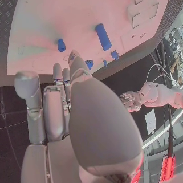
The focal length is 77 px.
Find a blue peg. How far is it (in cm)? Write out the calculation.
Pixel: (103, 37)
Endpoints: (97, 25), (108, 49)
Apparent span = sqrt((108 - 97)**2 + (49 - 25)**2) = 26 px
Actual span ~ 4.1 cm
Depth = focal length * actual span / apparent span = 77 * 4.1 / 26 = 12.1 cm
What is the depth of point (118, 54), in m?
0.311
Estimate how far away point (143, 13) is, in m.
0.102
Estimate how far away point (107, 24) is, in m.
0.135
